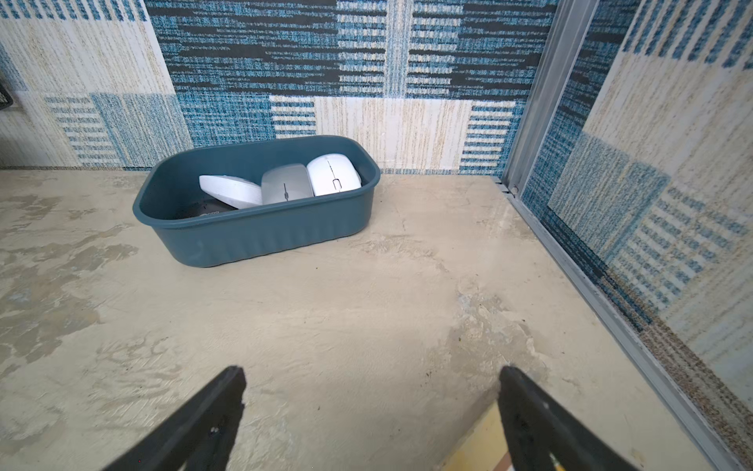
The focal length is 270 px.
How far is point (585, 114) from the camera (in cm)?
35.2
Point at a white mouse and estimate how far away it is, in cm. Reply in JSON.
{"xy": [333, 175], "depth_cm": 32.8}
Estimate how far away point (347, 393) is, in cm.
19.2
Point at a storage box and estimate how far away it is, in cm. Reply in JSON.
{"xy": [210, 239], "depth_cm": 25.7}
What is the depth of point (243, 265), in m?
0.287
